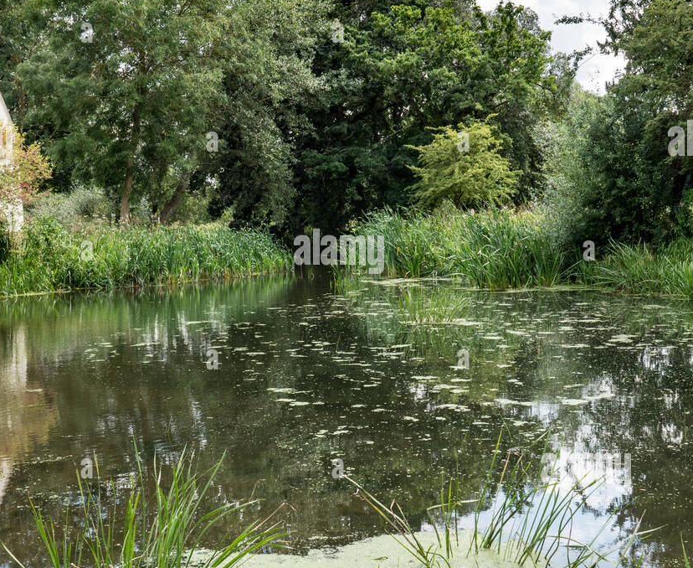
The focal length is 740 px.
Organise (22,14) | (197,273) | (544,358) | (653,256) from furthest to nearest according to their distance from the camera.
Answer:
(22,14), (197,273), (653,256), (544,358)

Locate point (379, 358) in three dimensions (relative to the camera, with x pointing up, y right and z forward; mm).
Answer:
(-649, 288, 6486)

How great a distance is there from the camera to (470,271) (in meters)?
13.5

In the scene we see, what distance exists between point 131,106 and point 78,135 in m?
1.76

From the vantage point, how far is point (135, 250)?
17270mm

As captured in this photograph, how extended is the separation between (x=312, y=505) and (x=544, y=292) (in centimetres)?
957

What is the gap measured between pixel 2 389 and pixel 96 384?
667 millimetres

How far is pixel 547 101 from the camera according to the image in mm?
28164

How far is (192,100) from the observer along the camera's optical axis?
22.1 metres

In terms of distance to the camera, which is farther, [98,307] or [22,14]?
[22,14]

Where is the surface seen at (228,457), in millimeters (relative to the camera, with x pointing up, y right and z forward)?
(-878, -599, 3732)

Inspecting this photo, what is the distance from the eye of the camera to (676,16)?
11.8 metres

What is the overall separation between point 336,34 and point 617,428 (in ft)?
84.2

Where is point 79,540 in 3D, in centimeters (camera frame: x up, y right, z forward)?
(-91, -95, 261)

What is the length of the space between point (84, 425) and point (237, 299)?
8.96m

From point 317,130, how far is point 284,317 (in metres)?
21.5

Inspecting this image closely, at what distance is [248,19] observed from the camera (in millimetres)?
24428

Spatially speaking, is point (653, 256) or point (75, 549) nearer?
point (75, 549)

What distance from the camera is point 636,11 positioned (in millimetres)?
17069

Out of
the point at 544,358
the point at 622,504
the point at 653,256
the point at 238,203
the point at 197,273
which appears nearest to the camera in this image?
the point at 622,504

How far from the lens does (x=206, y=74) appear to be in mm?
21441

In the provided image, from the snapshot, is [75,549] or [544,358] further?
[544,358]

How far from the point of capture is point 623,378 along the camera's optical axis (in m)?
5.39
